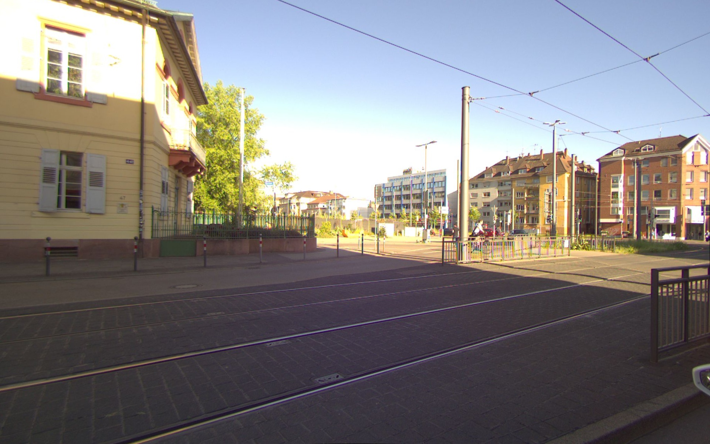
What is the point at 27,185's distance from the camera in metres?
12.1

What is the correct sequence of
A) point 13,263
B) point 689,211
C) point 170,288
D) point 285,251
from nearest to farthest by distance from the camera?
point 170,288, point 13,263, point 285,251, point 689,211

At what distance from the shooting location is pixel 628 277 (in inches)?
393

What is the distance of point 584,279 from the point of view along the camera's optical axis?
9.51 meters

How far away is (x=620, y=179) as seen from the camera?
7923cm

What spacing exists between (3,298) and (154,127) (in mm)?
9428

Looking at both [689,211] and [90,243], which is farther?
[689,211]

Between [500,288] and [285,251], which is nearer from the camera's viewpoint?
[500,288]

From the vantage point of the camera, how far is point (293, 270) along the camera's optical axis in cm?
1105

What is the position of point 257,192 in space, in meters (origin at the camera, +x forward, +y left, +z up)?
(60.88, 16.79, 5.21)

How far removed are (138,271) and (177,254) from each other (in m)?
3.88

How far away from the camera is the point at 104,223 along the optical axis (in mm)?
13207

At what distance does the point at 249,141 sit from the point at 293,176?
11103mm

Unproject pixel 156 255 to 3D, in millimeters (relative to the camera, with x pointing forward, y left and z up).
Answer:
(13882, 7649, -1110)

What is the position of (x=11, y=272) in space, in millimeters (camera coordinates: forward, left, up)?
(9488, 9021, -1201)

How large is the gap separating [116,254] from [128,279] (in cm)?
551

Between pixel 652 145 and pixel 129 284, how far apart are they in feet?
317

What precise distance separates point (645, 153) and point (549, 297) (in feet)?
295

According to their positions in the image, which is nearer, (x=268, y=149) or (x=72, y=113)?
(x=72, y=113)

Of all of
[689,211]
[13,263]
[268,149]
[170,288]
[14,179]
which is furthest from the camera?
[689,211]

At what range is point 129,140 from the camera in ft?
44.6

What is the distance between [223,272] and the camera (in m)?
10.3

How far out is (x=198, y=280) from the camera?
911 cm
